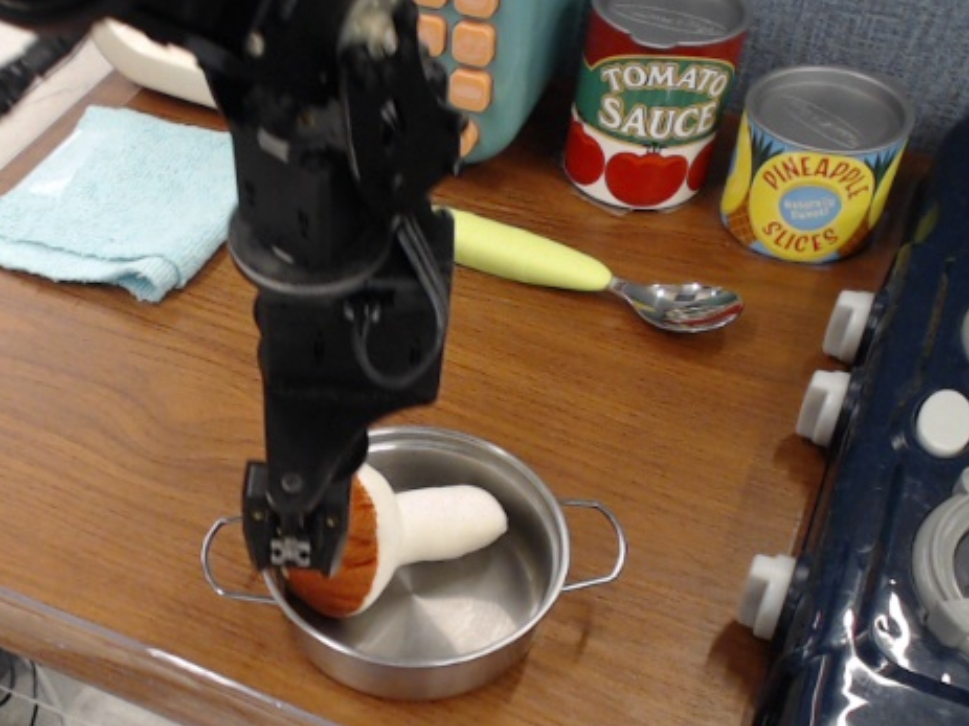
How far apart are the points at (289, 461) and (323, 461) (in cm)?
0.8
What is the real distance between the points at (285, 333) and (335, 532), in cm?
5.7
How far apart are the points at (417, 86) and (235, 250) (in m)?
0.062
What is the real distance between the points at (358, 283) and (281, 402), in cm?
4.6
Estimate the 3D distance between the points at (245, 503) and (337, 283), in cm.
6.9
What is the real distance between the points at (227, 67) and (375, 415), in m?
0.127
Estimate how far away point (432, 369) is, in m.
0.325
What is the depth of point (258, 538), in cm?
34.8
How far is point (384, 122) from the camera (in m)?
0.281
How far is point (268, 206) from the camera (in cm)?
29.3
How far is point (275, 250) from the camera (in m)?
0.303
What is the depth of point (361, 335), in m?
0.317
